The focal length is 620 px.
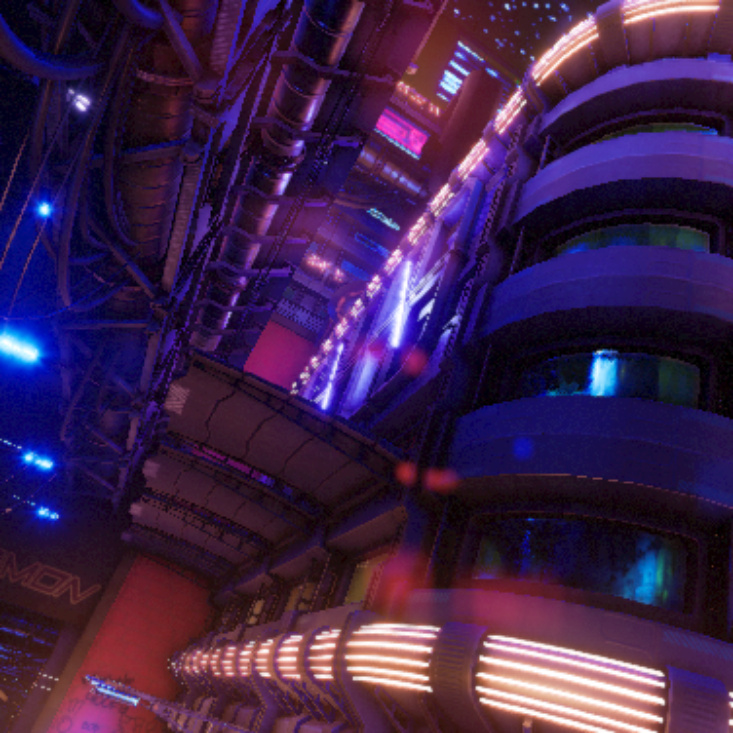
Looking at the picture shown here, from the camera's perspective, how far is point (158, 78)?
8.16 m

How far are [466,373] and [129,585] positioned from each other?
20523 mm

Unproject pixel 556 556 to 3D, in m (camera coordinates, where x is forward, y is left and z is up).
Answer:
(8.13, -2.60, -2.61)

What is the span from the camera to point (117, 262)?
11.9 meters

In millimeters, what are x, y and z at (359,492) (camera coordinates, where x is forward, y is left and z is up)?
(12524, 110, -2607)

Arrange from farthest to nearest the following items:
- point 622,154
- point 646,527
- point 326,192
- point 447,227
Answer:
point 447,227 > point 326,192 > point 622,154 > point 646,527

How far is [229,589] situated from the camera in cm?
2248

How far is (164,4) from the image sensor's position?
7.08 m

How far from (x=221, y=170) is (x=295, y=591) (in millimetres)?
11067

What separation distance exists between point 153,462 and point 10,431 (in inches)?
655

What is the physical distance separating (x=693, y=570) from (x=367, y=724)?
472 cm

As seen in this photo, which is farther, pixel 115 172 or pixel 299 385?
pixel 299 385

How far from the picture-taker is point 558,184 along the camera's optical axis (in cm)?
1223

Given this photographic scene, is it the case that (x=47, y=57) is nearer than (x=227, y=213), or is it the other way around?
(x=47, y=57)

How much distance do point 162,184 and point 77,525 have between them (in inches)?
881

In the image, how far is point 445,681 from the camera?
6471 millimetres

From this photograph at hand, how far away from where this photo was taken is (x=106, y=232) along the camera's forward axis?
10.7 metres

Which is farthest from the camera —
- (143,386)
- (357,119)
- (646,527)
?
(143,386)

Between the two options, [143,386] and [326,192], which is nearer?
[326,192]

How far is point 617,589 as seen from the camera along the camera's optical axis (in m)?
7.57

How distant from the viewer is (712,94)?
12.4 meters

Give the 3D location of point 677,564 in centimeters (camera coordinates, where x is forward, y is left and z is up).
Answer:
(771, -409, -262)

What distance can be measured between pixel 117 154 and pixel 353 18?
4.65m
